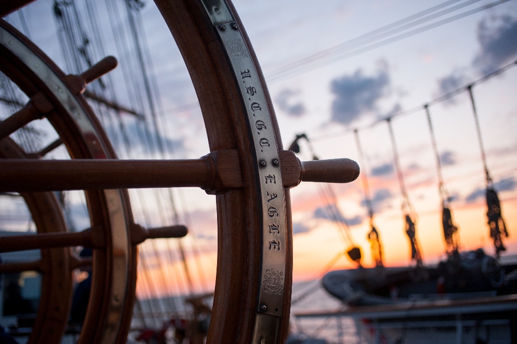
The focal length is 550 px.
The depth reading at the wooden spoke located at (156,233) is 1.95 m.
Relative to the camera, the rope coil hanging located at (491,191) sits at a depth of 4.19 m.
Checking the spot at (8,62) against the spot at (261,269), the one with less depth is the spot at (261,269).
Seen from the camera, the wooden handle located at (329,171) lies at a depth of 1.44 m.
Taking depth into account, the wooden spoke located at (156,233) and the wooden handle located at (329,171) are 0.78 m apart.
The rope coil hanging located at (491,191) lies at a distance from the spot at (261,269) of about 3.36 m.
